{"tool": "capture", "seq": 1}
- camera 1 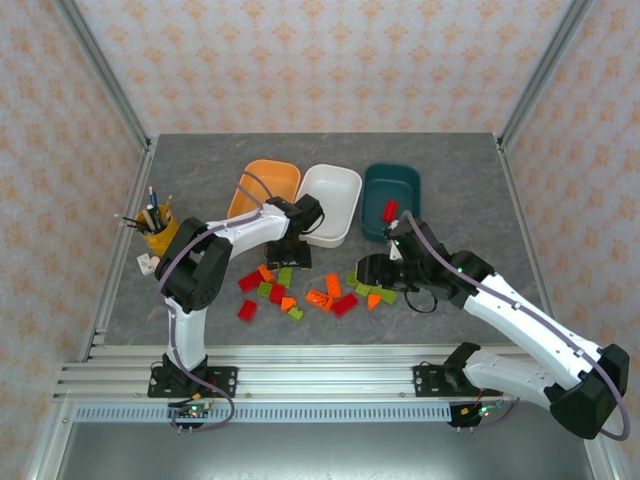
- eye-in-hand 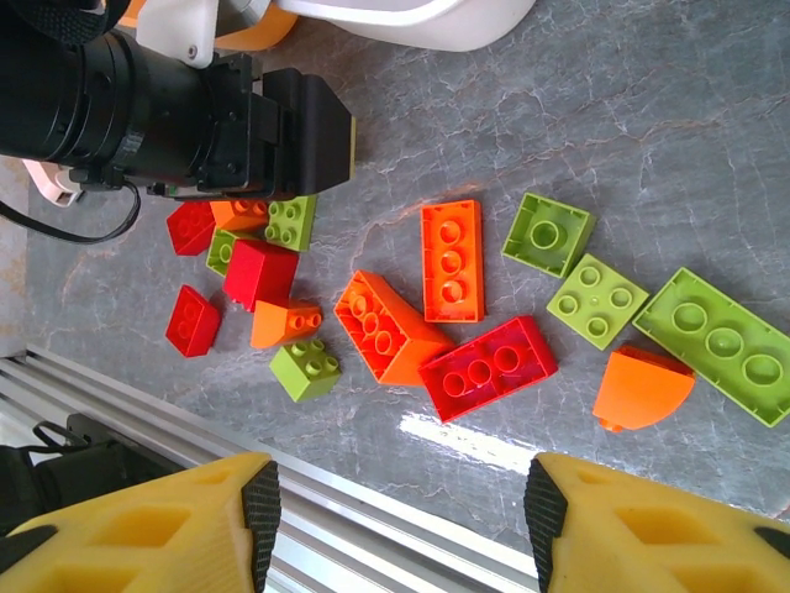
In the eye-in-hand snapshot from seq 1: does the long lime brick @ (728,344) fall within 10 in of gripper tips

yes

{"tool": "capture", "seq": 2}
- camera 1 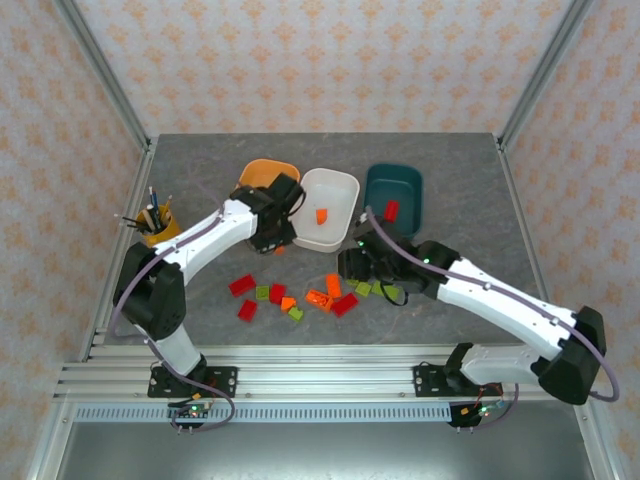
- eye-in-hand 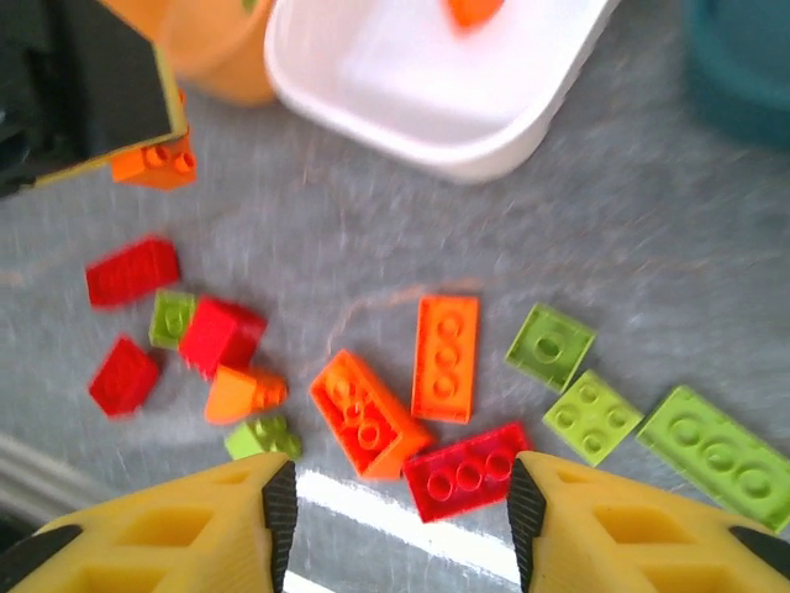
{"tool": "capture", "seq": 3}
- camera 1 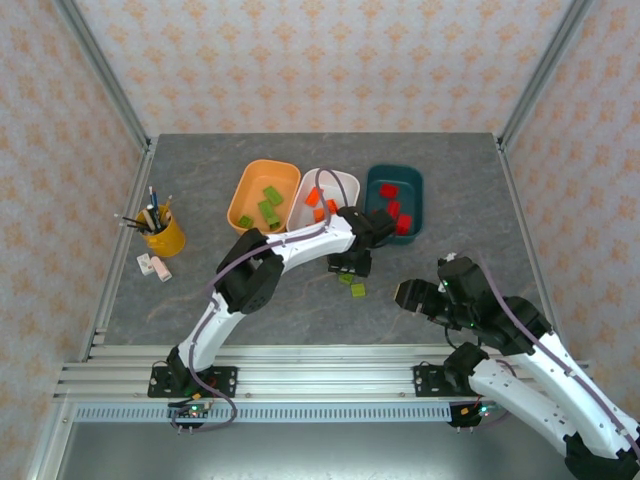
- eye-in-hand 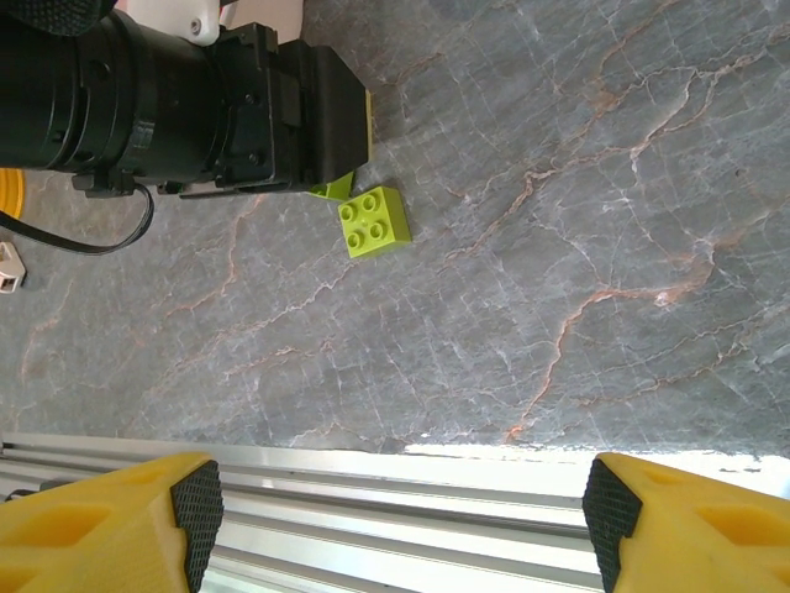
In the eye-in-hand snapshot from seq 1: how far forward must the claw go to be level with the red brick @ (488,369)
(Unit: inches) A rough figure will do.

5

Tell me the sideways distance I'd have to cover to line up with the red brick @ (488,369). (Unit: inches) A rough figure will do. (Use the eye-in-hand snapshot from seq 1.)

right: 2

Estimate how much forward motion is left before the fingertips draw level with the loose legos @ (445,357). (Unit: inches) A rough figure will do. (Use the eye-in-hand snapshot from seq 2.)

6

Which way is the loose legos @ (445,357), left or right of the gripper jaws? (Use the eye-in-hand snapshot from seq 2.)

right

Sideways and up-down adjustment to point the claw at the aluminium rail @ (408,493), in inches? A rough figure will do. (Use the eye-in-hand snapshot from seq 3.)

right: 0, then down: 6

